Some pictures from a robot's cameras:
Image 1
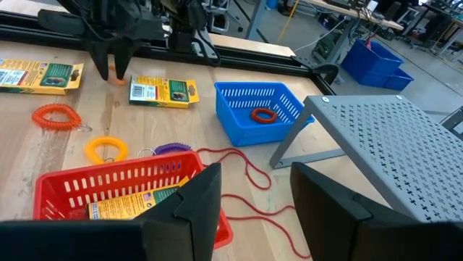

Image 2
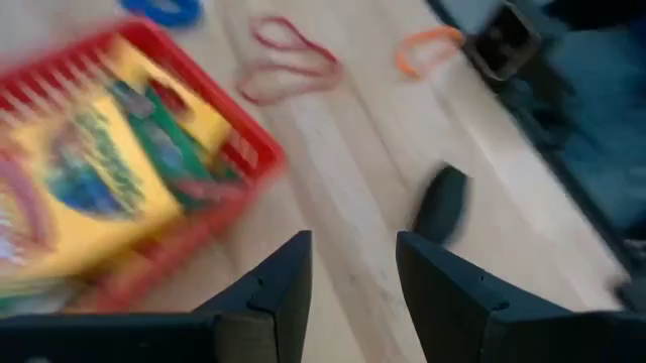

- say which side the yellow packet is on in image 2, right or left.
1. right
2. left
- 2
